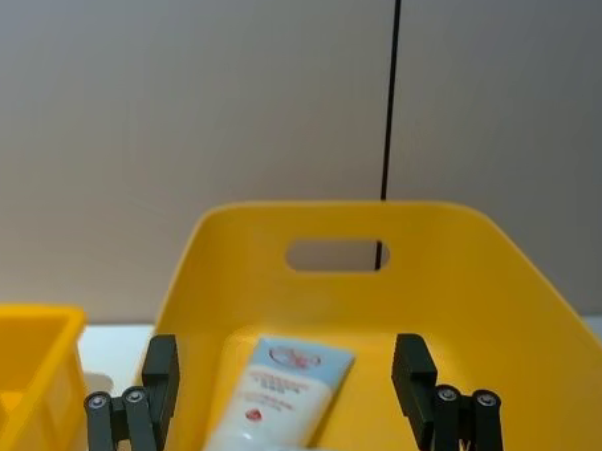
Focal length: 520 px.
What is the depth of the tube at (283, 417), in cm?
32.2
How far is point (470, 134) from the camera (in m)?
0.381
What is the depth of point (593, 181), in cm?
39.5
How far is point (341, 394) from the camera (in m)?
0.379
